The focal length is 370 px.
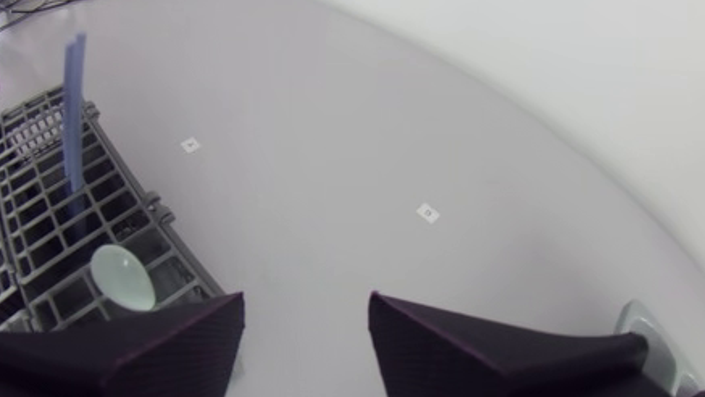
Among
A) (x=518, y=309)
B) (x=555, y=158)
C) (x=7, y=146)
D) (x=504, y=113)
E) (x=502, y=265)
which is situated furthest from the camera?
(x=504, y=113)

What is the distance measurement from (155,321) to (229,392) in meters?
0.16

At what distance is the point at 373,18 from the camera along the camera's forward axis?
22.46 inches

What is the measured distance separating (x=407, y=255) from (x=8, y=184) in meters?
0.28

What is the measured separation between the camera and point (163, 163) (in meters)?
0.31

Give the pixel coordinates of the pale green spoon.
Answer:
(121, 276)

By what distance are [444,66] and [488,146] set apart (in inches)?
6.70

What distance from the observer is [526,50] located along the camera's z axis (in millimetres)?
434

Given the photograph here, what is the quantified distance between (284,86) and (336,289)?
0.850ft

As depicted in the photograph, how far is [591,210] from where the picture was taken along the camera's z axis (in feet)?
1.20

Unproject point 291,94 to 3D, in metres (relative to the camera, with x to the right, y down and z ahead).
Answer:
(-0.068, -0.120, 0.405)

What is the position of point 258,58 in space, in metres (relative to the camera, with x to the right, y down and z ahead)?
(-0.120, -0.186, 0.450)

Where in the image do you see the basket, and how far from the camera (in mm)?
(20, 210), 126 mm

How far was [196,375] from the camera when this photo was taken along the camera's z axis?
0.08 meters

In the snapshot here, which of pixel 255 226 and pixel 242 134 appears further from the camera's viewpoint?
pixel 242 134

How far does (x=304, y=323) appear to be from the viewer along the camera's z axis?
0.24 m

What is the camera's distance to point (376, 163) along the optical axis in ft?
1.15

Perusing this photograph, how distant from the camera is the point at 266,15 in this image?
1.796 ft

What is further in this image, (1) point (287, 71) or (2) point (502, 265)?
(1) point (287, 71)
